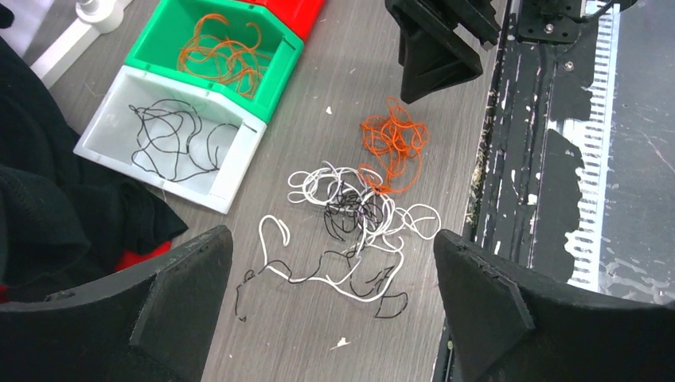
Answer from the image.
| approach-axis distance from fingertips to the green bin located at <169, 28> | 367 millimeters |
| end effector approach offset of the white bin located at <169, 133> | 271 millimeters |
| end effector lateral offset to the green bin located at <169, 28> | 215 millimeters to the left |
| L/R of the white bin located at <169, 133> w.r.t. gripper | left |
